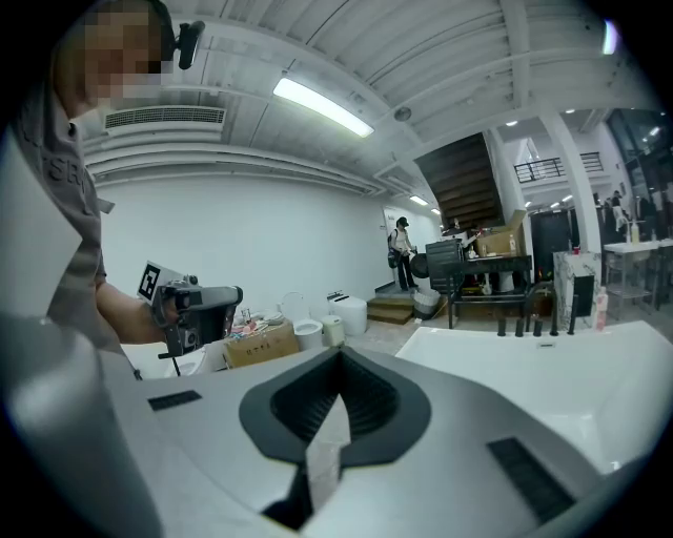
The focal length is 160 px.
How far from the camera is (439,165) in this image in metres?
2.369

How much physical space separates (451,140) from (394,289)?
2967 mm

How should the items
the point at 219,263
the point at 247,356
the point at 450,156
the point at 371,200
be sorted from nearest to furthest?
1. the point at 247,356
2. the point at 219,263
3. the point at 450,156
4. the point at 371,200

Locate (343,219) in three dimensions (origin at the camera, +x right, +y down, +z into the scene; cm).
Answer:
(6.2, -96.7, 295.0)

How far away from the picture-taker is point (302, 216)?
2387mm

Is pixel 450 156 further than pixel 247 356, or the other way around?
pixel 450 156

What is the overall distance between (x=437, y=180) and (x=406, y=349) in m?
3.308

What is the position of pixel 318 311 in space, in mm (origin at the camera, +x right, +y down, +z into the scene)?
(-341, 650, 2413)

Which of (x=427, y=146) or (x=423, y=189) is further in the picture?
(x=423, y=189)

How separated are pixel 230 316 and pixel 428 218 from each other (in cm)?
755.2

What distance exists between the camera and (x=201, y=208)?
148.6 centimetres

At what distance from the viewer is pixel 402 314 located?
2.368m

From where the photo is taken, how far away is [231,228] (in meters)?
1.726

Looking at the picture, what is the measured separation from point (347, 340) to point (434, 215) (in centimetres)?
687.3

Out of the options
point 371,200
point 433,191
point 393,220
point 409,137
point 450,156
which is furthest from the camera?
point 393,220

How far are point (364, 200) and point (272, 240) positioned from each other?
233.8 cm

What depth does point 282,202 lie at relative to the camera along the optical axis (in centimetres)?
219.0

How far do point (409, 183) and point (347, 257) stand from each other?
2429 millimetres

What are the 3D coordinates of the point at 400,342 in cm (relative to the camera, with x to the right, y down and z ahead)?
(73.5, 88.7, 178.8)

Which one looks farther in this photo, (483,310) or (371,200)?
(371,200)

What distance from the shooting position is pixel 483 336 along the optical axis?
645mm

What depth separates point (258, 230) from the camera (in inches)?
76.30

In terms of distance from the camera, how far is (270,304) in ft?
6.434
